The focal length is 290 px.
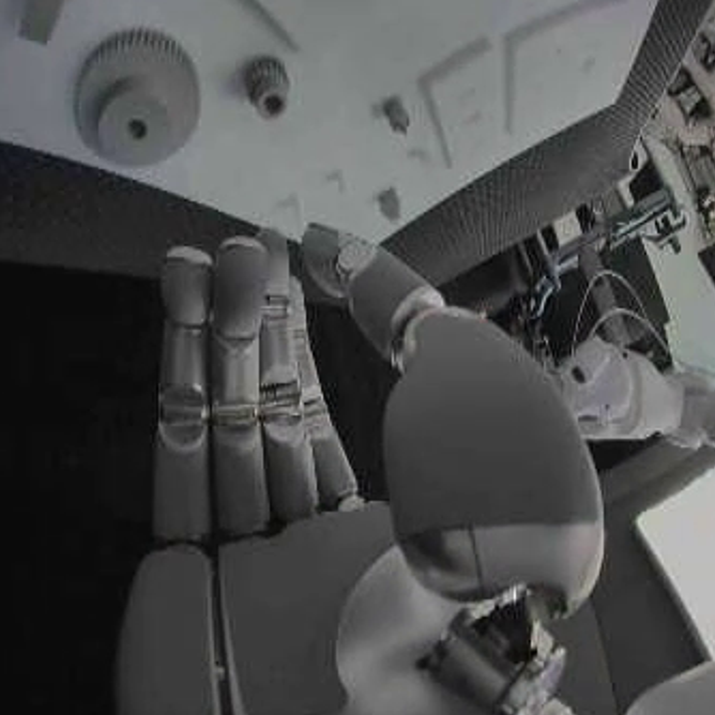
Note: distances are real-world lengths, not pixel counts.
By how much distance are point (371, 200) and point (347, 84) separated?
0.127 meters

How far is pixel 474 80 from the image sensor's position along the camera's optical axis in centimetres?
15.5

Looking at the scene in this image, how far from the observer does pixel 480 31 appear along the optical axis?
0.120 metres

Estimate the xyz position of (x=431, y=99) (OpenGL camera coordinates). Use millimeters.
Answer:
(51, 143, -166)

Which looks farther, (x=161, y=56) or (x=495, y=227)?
(x=495, y=227)

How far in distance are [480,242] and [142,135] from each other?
56.4cm

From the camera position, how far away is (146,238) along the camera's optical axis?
18.0 centimetres

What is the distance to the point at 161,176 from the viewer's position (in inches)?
5.56

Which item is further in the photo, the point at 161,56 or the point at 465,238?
the point at 465,238

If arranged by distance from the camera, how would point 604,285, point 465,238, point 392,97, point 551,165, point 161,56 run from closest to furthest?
point 161,56 → point 392,97 → point 551,165 → point 465,238 → point 604,285

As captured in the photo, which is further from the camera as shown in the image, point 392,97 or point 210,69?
point 392,97

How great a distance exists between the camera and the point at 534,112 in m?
0.200

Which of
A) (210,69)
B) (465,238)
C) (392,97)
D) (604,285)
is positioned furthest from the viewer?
(604,285)

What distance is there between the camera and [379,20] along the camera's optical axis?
0.347 feet

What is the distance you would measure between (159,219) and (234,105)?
0.308 ft

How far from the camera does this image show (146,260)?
20.0 centimetres

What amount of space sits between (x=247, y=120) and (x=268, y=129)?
0.051 ft

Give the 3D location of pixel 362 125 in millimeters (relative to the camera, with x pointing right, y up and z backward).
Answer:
(3, 129, -176)

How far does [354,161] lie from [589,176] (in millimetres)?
486

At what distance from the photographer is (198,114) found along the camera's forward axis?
115mm

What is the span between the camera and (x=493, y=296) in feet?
4.383

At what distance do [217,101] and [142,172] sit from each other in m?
0.059

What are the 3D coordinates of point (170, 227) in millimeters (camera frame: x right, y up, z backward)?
(-143, 77, -184)
